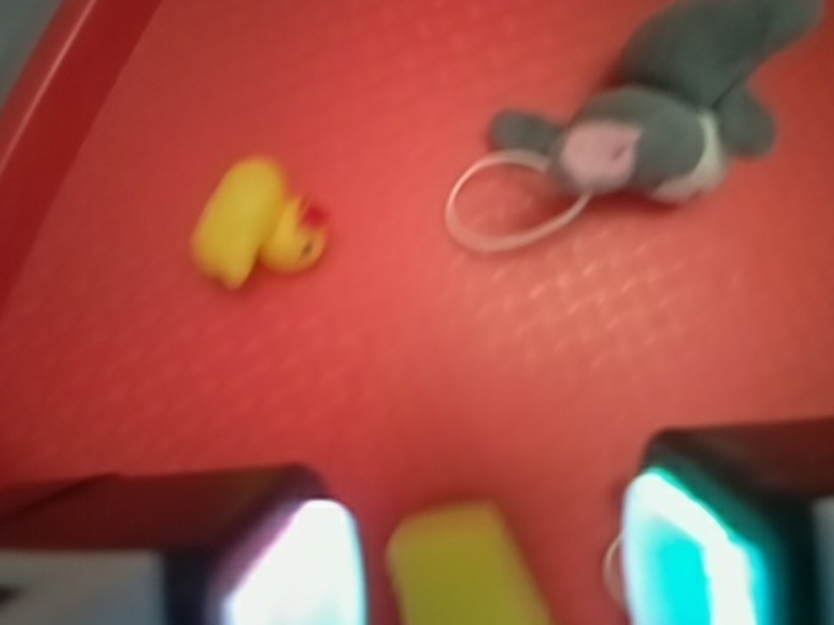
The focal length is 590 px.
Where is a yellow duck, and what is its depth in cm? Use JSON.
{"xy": [251, 222], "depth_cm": 13.8}
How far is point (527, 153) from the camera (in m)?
0.166
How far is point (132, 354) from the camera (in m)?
0.154
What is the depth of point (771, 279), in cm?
16.9
